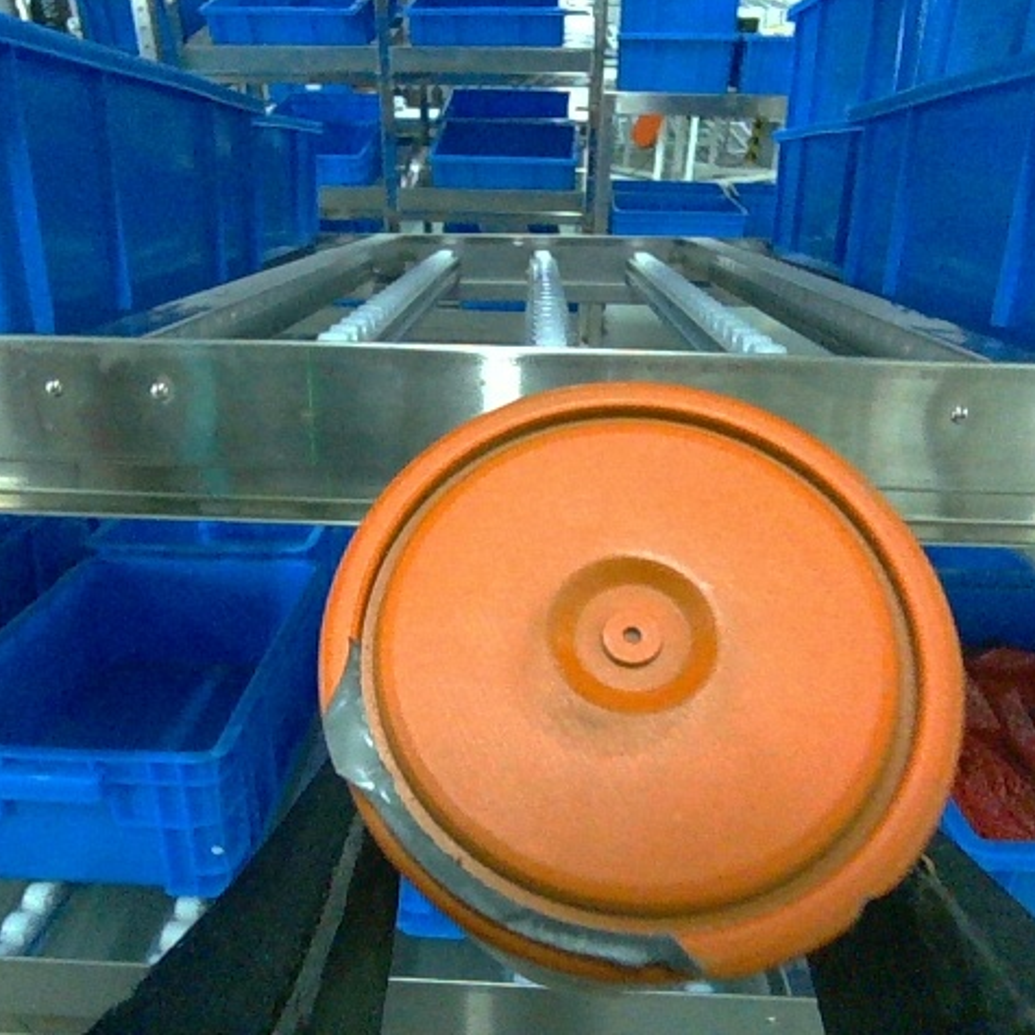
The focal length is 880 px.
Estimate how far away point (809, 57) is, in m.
1.083
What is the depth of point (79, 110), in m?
0.507
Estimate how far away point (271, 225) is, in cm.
102.3
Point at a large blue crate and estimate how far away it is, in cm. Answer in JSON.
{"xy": [44, 184], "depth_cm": 48.2}
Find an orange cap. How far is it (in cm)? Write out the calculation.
Position in the image: (654, 637)
Opposite edges: (349, 553), (954, 770)
Span in the image = √((954 − 349)² + (770 − 553)²) = 643 px
True span ≈ 5.0 cm
Depth = focal length × true span / span in the image = 880 × 5.0 / 643 = 6.8 cm
